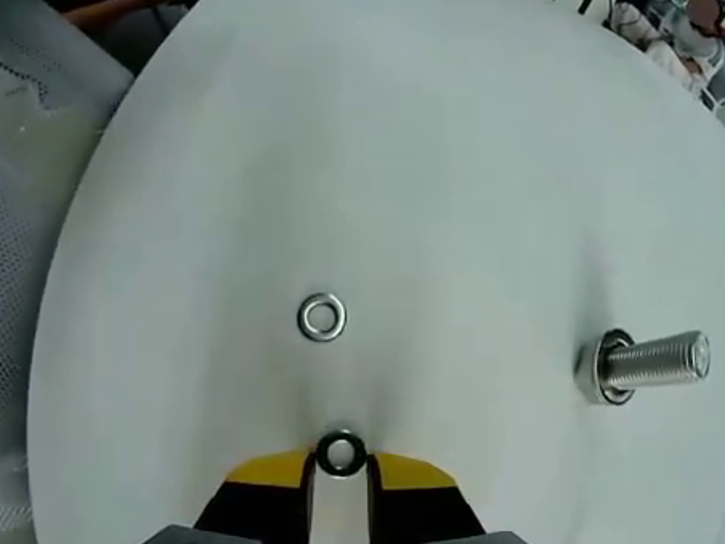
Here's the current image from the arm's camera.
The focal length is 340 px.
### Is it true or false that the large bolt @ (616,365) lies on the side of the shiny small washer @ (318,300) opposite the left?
true

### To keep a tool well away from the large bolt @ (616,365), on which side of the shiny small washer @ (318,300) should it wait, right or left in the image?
left

